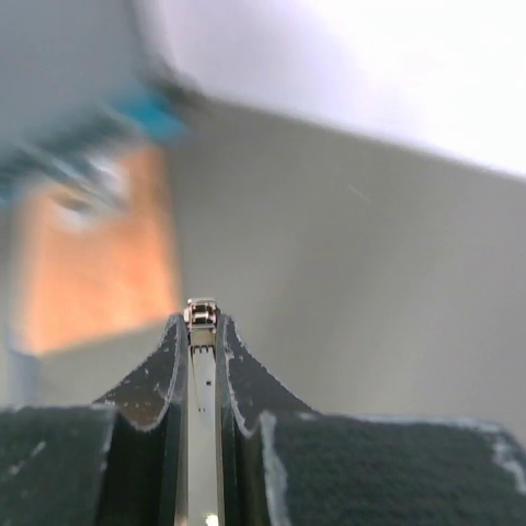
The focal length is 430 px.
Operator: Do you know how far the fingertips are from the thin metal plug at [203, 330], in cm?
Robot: 1.1cm
